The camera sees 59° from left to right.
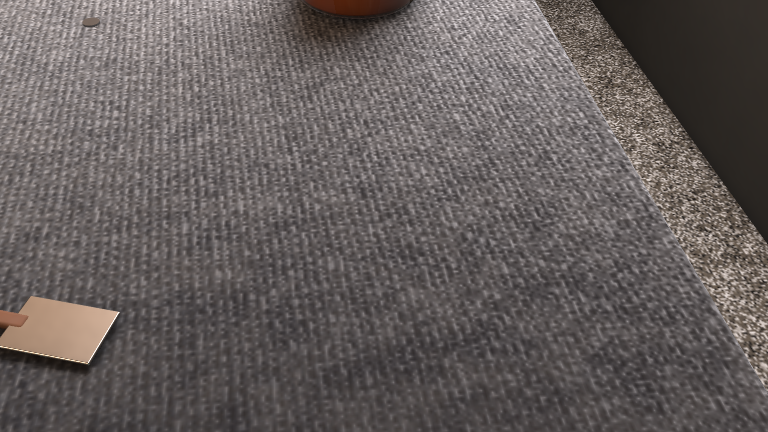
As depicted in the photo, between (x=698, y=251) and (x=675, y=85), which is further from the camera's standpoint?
(x=675, y=85)

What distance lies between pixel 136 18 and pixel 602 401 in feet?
2.490

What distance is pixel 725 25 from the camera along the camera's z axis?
181.4 centimetres

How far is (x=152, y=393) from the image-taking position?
0.510m

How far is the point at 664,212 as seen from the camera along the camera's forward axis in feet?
5.824

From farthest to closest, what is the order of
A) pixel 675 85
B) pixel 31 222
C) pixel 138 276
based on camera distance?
pixel 675 85 > pixel 31 222 > pixel 138 276

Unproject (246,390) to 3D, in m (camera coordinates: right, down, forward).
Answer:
(-0.104, 0.132, 0.514)

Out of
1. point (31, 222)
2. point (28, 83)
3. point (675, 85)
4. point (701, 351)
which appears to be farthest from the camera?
point (675, 85)

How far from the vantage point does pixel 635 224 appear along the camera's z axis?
656 mm

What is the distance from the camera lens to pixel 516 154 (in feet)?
2.391

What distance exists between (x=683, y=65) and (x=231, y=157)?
67.97 inches

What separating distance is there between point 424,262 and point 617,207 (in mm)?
209

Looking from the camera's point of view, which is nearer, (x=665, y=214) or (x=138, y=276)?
(x=138, y=276)

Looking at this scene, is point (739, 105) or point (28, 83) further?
point (739, 105)

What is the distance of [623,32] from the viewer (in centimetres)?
238.9

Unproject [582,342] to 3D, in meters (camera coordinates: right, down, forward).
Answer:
(0.162, 0.103, 0.554)

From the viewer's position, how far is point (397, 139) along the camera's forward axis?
0.742 m

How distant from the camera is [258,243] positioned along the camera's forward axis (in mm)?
624

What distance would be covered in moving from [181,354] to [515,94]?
49.0cm

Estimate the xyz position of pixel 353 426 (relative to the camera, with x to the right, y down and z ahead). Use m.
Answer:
(-0.022, 0.153, 0.495)

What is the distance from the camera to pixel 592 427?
0.500m

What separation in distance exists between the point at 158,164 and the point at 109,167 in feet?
0.159

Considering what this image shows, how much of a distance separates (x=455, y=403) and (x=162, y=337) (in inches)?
9.37
